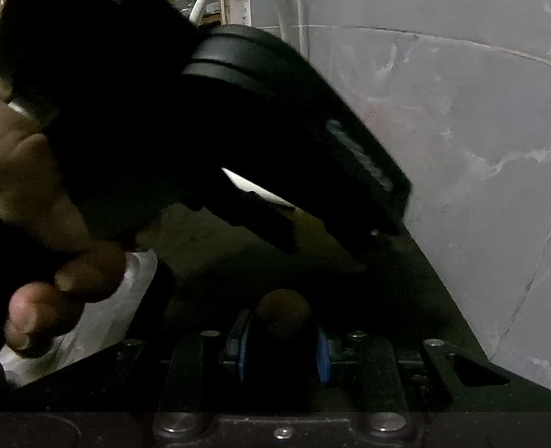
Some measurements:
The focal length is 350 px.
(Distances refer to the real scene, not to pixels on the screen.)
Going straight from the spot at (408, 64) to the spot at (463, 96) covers 0.078 m.
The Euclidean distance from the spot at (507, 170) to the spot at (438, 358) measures 0.127 m.
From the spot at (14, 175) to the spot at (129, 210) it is 0.042 m.
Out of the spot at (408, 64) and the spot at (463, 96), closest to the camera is the spot at (463, 96).
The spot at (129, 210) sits 0.115 m from the camera.
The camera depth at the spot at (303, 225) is 0.268 m.
